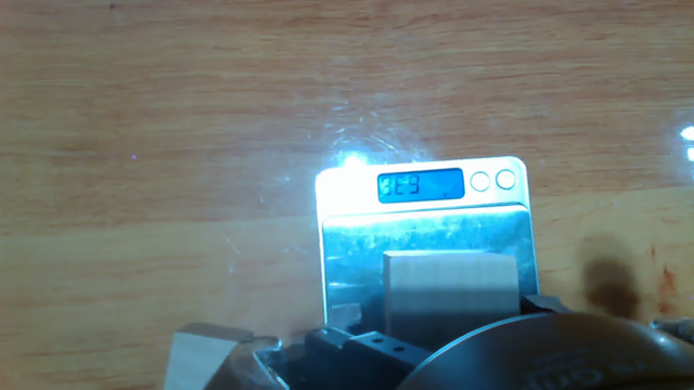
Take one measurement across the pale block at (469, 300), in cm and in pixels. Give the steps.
True size ≈ 4.8 cm
Opposite edges: (384, 300), (519, 300)
Size in the image = 519 - 384 = 135 px
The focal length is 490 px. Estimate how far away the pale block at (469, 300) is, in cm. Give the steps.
Distance = focal length × true size / size in the image = 490 × 4.8 / 135 = 17.4 cm
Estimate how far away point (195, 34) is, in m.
0.268
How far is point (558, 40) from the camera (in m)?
0.262
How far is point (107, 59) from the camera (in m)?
0.267
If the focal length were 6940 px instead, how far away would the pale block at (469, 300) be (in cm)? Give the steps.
Distance = focal length × true size / size in the image = 6940 × 4.8 / 135 = 246.8 cm
